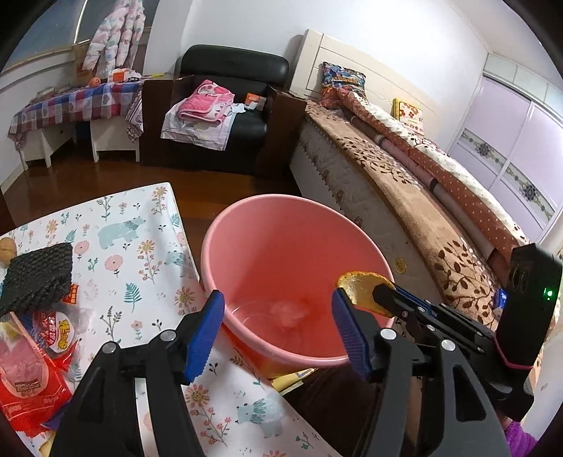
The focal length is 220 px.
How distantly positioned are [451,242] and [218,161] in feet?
3.886

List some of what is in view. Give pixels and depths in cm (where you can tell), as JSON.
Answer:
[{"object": "black armchair", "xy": [225, 116], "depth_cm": 99.5}, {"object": "red snack wrapper", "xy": [31, 379]}, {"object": "floral-cloth table", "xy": [140, 253], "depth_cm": 20.9}, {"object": "bed", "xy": [404, 196], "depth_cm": 53.5}, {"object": "black foam net", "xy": [38, 277]}, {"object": "crumpled pale scrap", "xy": [289, 312]}]

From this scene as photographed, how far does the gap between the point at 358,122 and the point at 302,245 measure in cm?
107.4

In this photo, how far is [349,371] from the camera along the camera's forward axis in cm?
23.8

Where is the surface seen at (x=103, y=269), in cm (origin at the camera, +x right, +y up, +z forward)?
(-19.3, -3.4, 17.9)

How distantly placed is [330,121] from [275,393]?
115.8cm

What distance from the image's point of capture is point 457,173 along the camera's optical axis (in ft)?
1.723

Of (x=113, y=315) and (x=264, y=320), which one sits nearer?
(x=113, y=315)

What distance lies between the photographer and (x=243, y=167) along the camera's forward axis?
1233 millimetres

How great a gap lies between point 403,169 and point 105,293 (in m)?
0.922

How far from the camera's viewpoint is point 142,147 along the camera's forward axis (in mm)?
1018

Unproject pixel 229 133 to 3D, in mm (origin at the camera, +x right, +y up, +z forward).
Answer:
(-265, 561, 1041)

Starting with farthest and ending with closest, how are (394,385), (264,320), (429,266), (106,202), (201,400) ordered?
1. (429,266)
2. (264,320)
3. (106,202)
4. (201,400)
5. (394,385)

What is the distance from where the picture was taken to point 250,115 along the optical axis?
1.097 m

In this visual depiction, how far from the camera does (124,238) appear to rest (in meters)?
0.213

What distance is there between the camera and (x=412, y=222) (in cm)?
46.5

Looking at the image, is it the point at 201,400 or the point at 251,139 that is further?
the point at 251,139

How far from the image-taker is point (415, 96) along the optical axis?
4.919 ft
